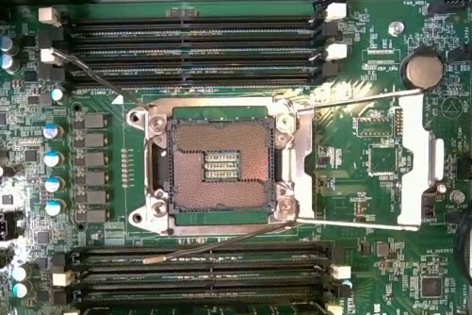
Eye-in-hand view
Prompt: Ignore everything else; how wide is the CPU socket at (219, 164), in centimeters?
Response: About 8.5cm

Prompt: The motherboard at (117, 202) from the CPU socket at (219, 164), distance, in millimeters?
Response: About 61mm

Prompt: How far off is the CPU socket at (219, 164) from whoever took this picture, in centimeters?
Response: About 20.8cm

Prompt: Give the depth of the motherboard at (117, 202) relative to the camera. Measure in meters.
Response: About 0.209m

